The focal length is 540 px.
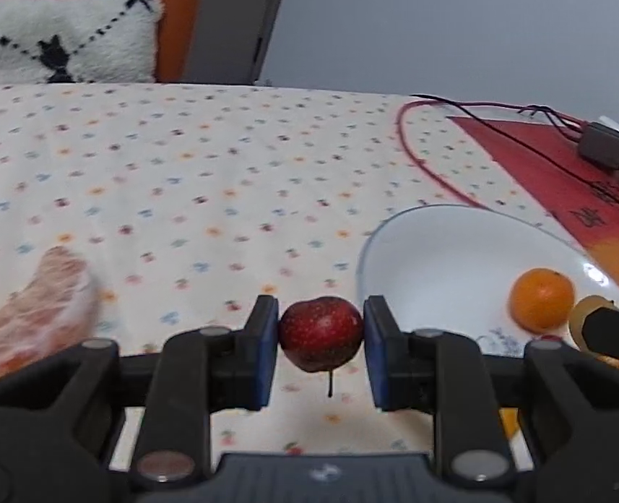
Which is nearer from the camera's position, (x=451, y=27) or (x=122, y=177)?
(x=122, y=177)

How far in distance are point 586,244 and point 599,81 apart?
589 mm

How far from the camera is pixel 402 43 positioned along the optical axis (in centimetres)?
132.0

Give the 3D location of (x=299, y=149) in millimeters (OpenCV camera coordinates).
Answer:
(-8, -81, 424)

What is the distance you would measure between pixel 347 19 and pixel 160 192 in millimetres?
1367

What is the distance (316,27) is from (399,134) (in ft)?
4.336

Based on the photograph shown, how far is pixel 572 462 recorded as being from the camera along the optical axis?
59 mm

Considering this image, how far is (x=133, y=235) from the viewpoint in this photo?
29.6 cm

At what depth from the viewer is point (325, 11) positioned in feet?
5.271

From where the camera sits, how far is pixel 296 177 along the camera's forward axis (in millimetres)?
391

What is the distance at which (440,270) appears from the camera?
1.075ft

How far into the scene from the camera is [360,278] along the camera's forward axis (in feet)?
0.862

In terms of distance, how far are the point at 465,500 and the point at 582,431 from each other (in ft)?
0.072

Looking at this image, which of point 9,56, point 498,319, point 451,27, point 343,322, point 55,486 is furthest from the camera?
point 451,27

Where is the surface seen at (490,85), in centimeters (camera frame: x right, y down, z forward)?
(40.0, -35.8, 109.3)

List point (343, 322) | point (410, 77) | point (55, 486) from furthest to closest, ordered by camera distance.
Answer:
1. point (410, 77)
2. point (343, 322)
3. point (55, 486)

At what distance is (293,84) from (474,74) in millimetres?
841

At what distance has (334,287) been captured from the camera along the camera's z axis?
0.312 meters

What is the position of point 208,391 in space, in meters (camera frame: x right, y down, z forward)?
(-0.017, 0.024, 0.090)

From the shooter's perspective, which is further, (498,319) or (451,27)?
(451,27)

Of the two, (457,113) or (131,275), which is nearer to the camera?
(131,275)

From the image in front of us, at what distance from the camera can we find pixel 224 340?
0.367 ft

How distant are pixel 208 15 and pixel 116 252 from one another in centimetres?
173.5
